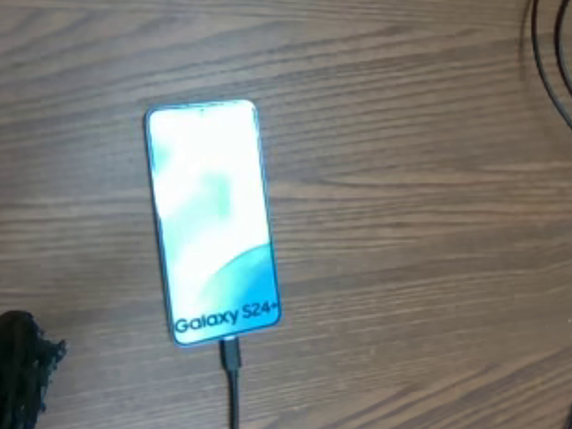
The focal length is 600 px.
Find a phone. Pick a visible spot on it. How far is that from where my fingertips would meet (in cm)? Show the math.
Where the fingertips would meet: pixel (332, 347), depth ≈ 9.5 cm
Phone: pixel (202, 134), depth ≈ 40.9 cm
Forward = object depth - fingertip depth = 40.9 - 9.5 = 31.4 cm
Right of the fingertips ≈ -9.1 cm
Down from the fingertips ≈ -3.4 cm
Total distance = √(forward² + right² + down²) = √(31.4² + (-9.1)² + (-3.4)²) = 32.9 cm
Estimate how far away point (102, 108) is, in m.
0.392
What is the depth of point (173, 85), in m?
0.412
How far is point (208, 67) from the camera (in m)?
0.423
